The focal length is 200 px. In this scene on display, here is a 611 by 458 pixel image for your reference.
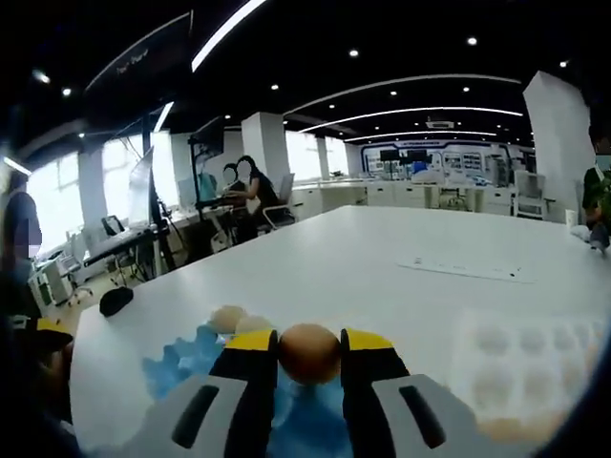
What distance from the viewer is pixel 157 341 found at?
196 mm

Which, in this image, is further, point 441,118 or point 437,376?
point 441,118

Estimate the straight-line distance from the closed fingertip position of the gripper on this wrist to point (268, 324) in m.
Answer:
0.07

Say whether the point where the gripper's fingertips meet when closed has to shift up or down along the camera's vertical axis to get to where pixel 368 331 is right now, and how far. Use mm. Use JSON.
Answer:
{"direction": "down", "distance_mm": 55}

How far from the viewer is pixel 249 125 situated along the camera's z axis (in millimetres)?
3993

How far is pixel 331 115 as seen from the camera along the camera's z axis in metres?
5.02

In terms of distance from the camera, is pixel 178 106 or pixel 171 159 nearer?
pixel 178 106

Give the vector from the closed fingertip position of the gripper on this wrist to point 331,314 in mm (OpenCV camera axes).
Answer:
(19, 47, 124)

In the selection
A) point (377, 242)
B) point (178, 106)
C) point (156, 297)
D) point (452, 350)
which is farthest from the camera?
point (178, 106)

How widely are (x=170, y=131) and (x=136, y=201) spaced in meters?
4.39

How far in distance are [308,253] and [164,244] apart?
55.9cm

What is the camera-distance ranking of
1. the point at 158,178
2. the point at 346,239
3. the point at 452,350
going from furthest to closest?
the point at 158,178
the point at 346,239
the point at 452,350

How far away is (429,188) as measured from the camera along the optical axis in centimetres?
234.3

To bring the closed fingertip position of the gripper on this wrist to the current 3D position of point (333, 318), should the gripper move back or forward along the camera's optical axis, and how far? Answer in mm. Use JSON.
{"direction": "forward", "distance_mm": 115}

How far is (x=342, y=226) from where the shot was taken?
66.5cm

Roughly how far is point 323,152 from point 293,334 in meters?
6.22

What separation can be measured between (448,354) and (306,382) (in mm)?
158

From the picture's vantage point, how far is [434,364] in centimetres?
13.9

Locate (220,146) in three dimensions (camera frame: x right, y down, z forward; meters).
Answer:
(-0.726, -0.740, 1.420)

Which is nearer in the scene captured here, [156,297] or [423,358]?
[423,358]

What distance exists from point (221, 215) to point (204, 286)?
186.7cm

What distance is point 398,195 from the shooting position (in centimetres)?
237.5

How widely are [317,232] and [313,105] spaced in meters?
4.90

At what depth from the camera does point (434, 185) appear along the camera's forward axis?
217.1cm

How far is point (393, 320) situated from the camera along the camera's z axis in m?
0.22

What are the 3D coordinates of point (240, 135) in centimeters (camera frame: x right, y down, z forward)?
(-190.1, -279.6, 486.4)

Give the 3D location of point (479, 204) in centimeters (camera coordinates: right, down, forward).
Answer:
(227.1, -42.8, 194.2)
